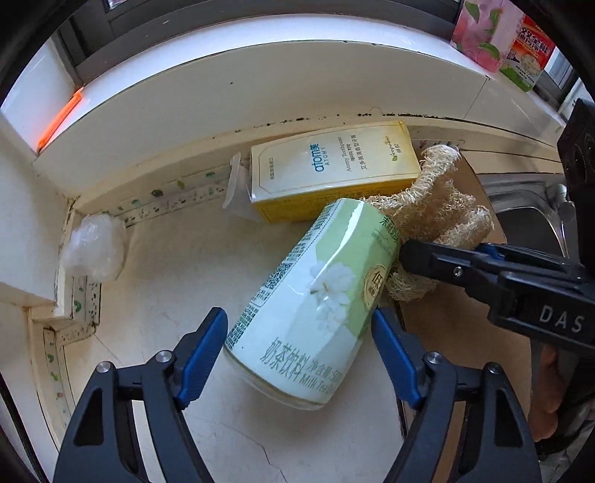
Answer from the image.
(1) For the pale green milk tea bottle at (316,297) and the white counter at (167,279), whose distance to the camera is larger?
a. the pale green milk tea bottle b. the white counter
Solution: b
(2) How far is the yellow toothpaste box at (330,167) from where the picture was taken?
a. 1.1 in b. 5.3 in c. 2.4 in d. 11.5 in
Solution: b
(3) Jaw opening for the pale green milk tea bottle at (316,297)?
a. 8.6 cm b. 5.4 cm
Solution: b
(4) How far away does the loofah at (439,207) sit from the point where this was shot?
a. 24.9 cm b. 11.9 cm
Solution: b
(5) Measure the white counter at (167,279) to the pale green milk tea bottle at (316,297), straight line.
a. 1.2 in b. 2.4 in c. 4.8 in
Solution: c
